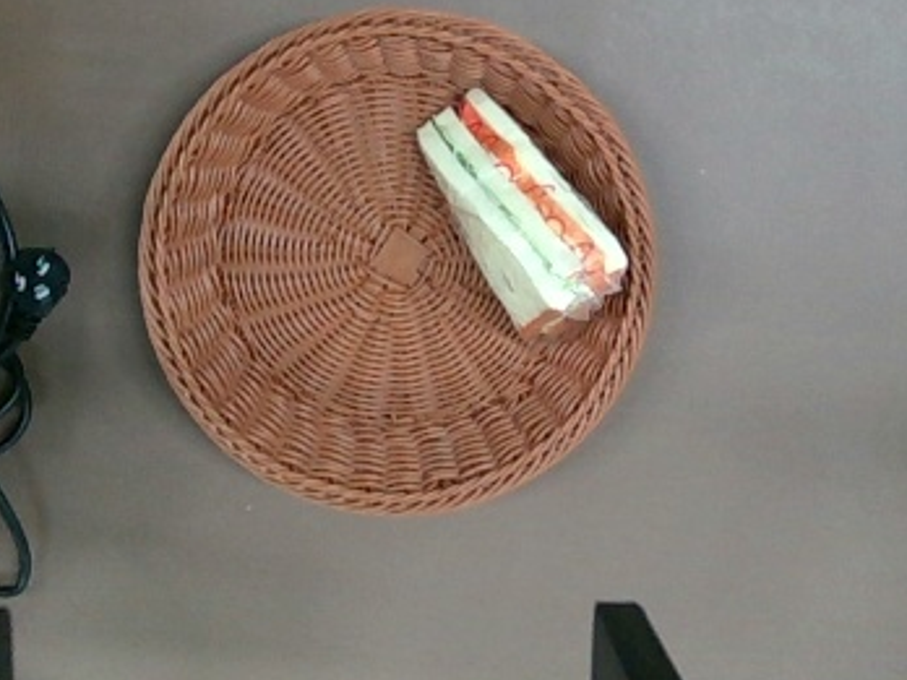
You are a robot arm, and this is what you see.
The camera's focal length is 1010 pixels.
- Which is closer to the camera if you compare the sandwich and the basket?
- The sandwich
- Test: the basket width greater than 6 inches?
- Yes
